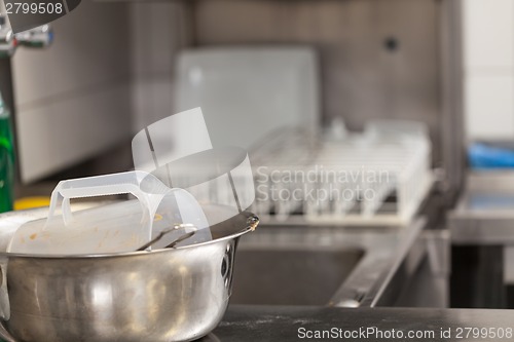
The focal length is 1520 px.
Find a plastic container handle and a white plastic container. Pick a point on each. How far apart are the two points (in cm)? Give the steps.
Plastic container handle: pixel (108, 189), depth ≈ 206.8 cm
White plastic container: pixel (112, 217), depth ≈ 213.4 cm
Difference in the image plane ≈ 4.0 cm
Depth difference = 213.4 − 206.8 = 6.6 cm
Straight-line distance = √(difference in the image plane² + depth difference²) = √(4.0² + 6.6²) = 7.7 cm
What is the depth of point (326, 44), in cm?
460.7
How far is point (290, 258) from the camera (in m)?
3.202
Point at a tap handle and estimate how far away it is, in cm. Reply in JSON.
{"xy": [36, 37], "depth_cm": 259.4}
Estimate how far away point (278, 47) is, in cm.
460.0
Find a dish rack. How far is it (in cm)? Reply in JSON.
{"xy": [343, 174], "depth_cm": 341.5}
